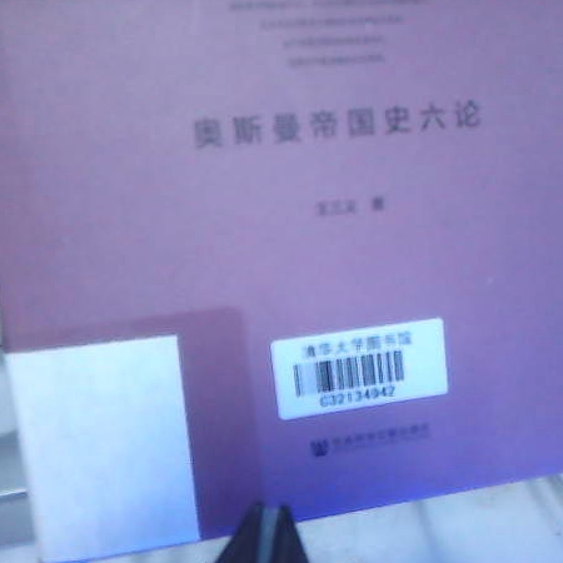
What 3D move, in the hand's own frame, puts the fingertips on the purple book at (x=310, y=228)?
0.6 centimetres to the right, 3.1 centimetres up, 4.8 centimetres forward

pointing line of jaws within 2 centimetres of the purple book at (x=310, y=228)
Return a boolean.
false

